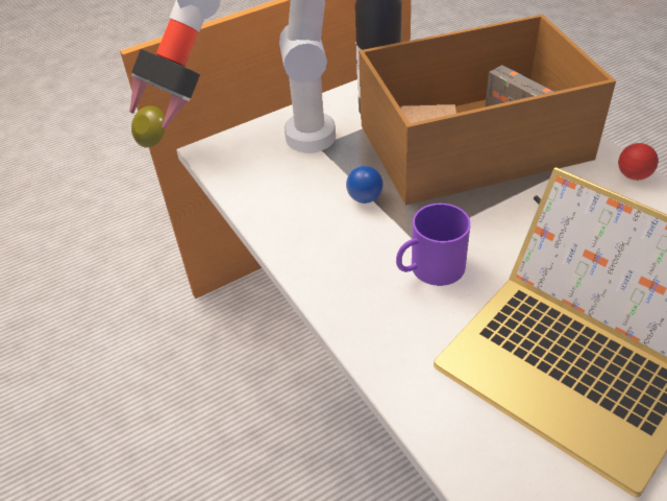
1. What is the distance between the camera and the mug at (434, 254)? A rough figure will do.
About 4 ft
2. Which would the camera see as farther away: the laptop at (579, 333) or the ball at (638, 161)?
The ball
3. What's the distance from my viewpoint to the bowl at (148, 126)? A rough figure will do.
About 4 ft
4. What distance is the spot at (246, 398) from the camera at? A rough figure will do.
About 6 ft
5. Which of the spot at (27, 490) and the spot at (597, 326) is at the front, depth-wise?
The spot at (597, 326)
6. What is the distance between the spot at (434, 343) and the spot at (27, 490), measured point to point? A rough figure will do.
About 4 ft
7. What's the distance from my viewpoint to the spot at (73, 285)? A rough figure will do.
About 7 ft
